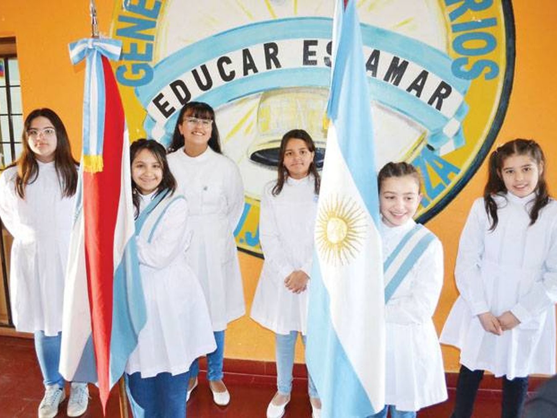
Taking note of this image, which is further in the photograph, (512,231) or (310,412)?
(310,412)

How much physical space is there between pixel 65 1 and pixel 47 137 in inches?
40.1

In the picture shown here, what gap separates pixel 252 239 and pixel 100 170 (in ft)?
4.26

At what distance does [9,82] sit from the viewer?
3.13 m

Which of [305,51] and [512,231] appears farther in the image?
[305,51]

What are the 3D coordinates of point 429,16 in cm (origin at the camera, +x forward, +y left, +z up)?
(246, -79, 101)

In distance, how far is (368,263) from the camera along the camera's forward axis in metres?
1.50

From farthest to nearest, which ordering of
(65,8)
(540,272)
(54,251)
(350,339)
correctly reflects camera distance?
(65,8)
(54,251)
(540,272)
(350,339)

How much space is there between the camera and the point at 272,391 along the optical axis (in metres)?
2.71

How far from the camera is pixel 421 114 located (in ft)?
8.33

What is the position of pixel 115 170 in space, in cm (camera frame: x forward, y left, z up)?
(166, 59, 14)

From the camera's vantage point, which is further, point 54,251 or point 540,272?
point 54,251

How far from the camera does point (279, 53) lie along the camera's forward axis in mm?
2591

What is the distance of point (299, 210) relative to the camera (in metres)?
2.27

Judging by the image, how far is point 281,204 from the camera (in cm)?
228

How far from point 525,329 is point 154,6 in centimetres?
252

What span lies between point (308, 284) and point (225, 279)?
492mm

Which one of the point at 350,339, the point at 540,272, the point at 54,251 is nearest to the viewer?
the point at 350,339

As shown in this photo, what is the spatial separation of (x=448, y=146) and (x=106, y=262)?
1858mm

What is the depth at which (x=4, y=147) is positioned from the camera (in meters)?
3.21

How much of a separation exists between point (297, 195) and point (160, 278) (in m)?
0.79

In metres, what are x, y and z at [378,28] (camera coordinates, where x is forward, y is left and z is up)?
(2.51, -0.54, 0.97)

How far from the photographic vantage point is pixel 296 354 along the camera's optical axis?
111 inches
